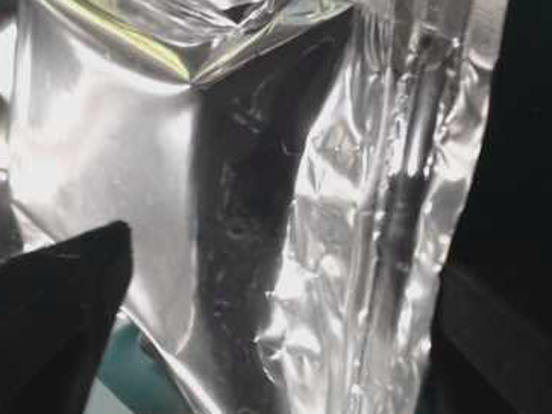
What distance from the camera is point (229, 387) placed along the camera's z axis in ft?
0.628

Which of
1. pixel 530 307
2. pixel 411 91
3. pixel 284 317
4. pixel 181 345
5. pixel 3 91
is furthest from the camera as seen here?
pixel 3 91

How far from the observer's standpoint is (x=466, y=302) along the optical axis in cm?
14.4

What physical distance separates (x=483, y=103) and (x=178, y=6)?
0.076m

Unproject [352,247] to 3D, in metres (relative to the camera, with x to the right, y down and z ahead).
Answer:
(0.012, 0.007, 0.159)

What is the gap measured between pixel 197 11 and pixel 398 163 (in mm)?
58

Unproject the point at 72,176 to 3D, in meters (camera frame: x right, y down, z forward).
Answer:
(-0.047, -0.007, 0.228)

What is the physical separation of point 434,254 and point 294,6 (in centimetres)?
4.8

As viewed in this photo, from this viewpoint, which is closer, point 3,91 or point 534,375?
point 534,375

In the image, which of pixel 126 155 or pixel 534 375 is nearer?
pixel 534 375

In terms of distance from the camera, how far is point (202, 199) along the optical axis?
0.616 feet

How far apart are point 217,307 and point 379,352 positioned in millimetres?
42

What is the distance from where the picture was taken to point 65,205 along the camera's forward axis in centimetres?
23.4

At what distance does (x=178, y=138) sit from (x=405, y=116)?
2.29 inches

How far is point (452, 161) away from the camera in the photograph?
5.56 inches

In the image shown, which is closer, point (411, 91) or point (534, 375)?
point (534, 375)

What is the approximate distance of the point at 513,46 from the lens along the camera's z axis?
0.140 m

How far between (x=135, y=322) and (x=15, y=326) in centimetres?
9.2

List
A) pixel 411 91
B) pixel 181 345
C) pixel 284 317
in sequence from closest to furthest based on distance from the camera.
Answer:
pixel 411 91, pixel 284 317, pixel 181 345

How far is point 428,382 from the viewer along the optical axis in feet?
0.504

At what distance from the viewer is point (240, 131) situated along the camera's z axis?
17.7cm

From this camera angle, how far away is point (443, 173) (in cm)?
14.3

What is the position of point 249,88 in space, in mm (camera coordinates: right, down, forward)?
(-5, -21, 173)
